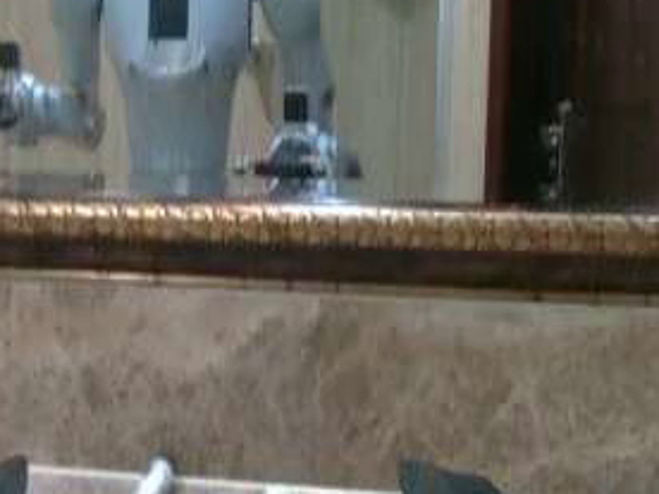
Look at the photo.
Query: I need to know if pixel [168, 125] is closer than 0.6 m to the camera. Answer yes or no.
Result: No.
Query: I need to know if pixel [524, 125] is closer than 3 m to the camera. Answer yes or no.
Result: Yes.
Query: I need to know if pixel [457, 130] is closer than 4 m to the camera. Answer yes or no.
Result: Yes.
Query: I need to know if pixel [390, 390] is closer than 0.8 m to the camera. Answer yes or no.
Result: Yes.
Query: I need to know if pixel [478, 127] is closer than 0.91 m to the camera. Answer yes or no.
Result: No.
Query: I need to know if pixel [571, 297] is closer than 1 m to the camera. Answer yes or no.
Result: Yes.
